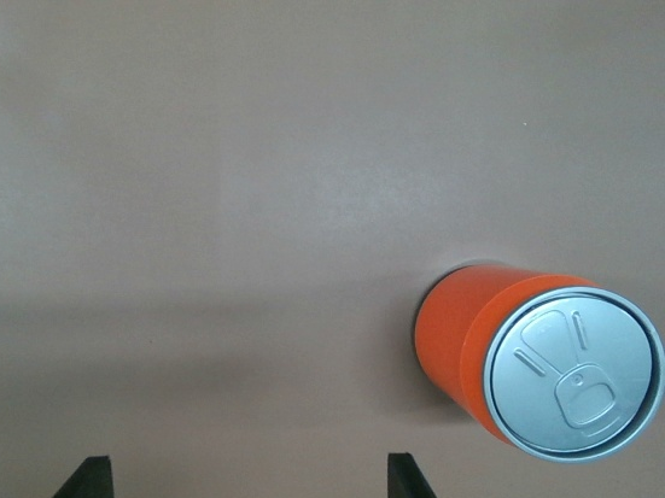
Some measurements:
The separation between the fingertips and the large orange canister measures 37 cm.
